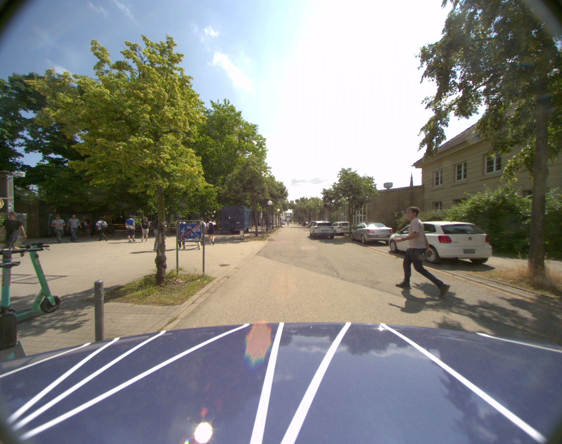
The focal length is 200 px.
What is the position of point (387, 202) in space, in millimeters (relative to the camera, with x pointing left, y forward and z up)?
(-11492, 21610, 2383)

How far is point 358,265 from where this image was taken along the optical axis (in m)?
7.43

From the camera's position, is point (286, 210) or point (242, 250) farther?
point (286, 210)

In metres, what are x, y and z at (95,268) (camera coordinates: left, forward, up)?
(6.47, 6.86, -1.54)

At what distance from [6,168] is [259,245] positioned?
23.2 metres

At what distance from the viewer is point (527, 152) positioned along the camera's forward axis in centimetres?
539

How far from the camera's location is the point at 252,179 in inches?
674

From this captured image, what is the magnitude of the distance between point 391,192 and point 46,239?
3265 cm

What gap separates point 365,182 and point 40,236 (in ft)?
91.5

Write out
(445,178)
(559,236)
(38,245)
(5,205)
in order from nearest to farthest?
(559,236) → (5,205) → (38,245) → (445,178)

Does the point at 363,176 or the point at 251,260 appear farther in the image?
the point at 363,176

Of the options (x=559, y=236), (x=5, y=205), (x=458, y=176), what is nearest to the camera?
(x=559, y=236)

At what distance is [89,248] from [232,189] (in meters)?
9.48

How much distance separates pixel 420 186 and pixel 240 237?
19.8 metres

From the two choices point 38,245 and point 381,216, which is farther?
point 381,216

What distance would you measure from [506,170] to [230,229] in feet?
63.8

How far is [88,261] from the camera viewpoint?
7.90 m

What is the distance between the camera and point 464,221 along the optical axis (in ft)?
32.7

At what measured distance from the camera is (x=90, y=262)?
7.82m

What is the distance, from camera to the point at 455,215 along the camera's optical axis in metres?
10.7

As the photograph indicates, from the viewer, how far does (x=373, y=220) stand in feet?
71.0

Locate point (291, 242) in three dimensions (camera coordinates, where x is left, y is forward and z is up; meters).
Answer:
(-0.77, 16.35, -1.48)

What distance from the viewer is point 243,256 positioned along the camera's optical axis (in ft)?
31.8
